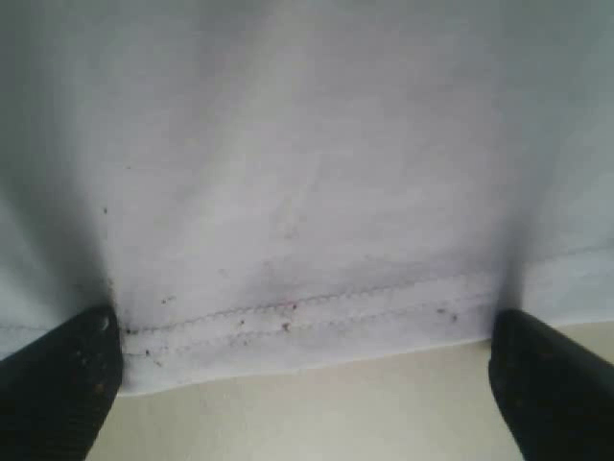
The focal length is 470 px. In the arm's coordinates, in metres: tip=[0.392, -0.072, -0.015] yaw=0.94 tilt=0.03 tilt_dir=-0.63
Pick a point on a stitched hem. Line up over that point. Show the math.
Stitched hem: at (308, 312)
Spot straight below the gripper: (303, 323)
Offset right in the image ≈ 0.002 m
Offset up in the image ≈ 0.003 m
Image right, in the arm's axes = (cos(yaw), sin(yaw)) = (cos(0.94), sin(0.94)) = (0.590, 0.808)
Image up, in the arm's axes = (-sin(yaw), cos(yaw)) = (-0.808, 0.590)
Move = offset right × image right + offset up × image up = 0.002 × (0.590, 0.808) + 0.003 × (-0.808, 0.590) = (-0.001, 0.003) m
Goal = tip + move = (0.392, -0.072) + (-0.001, 0.003) = (0.391, -0.069) m
Distance to move = √((-0.001)² + 0.003²) = 0.003 m
Already lined up (within 0.02 m)? 0.003 < 0.02, so yes
